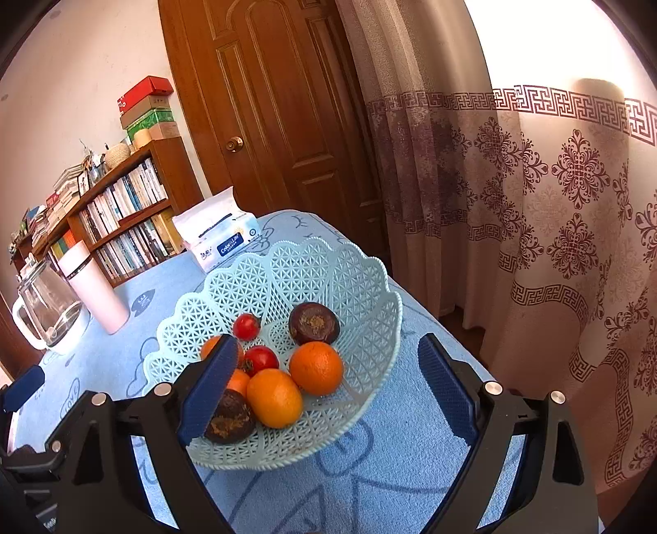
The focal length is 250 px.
Of the two, the pale green lattice basket at <288, 263> and the curtain at <534, 247>, the one nearest the camera is the pale green lattice basket.
Point <417, 404> sits 14.2 centimetres from the camera.
Point <307, 300> has a depth from the camera of 24.8 centimetres.
The range from the camera to point <359, 72> is 67.2 centimetres.
Point <181, 308> and point <306, 203> differ in depth, and the closer of them is point <181, 308>.
The depth offset of point <207, 113> relative to point <479, 383> is 82.7 centimetres.
